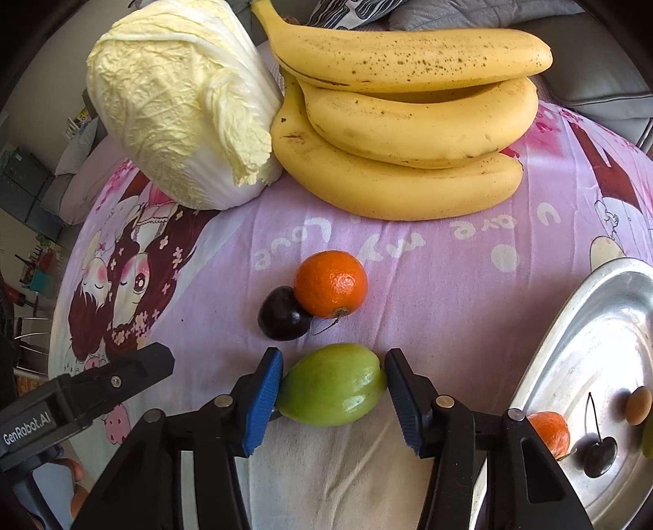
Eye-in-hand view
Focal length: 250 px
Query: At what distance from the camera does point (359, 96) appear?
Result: It's 10.4 cm away.
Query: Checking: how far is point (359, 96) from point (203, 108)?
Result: About 7.9 cm.
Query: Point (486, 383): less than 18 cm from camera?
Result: yes
